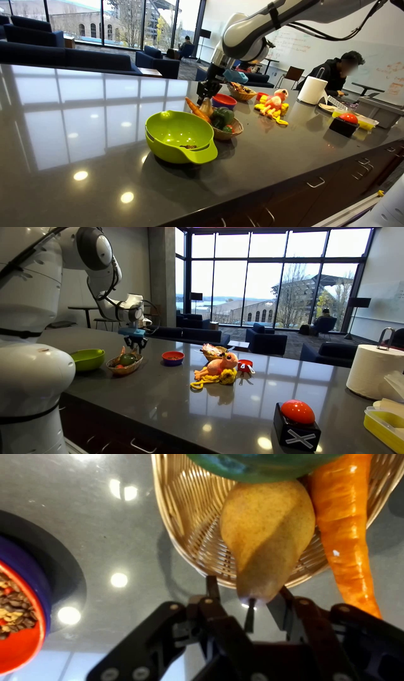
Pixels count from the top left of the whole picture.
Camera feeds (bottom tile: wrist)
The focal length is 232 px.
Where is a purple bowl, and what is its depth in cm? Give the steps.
Pixel: (25, 565)
Opposite edges: (25, 552), (25, 664)
Span in the image = 664 - 552 = 112 px
Actual span: about 9.5 cm
Distance from the camera = focal length * actual span / span in the image = 232 * 9.5 / 112 = 19.7 cm
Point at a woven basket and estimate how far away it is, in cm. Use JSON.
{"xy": [167, 514], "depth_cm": 14.8}
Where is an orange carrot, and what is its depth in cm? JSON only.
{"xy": [344, 533], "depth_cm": 13.9}
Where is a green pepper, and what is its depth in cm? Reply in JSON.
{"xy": [262, 467], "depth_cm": 12.5}
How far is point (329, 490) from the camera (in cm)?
14.0
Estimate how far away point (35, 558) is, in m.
0.208
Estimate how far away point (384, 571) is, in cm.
26.6
